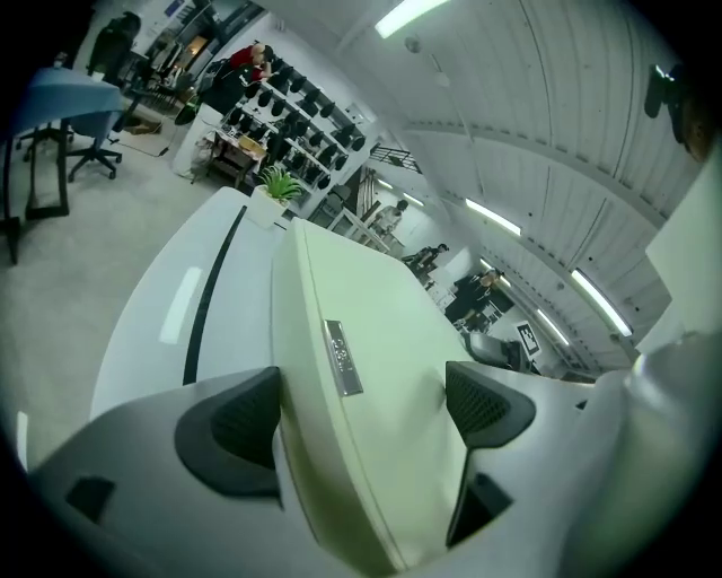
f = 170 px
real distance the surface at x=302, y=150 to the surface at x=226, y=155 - 1.05 m
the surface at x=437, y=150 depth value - 2.78 m
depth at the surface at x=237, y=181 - 1.49 m
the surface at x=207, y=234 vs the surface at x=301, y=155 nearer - the surface at x=207, y=234
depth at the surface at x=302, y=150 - 2.01 m
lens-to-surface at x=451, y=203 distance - 3.87 m
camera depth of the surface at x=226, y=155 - 1.49 m
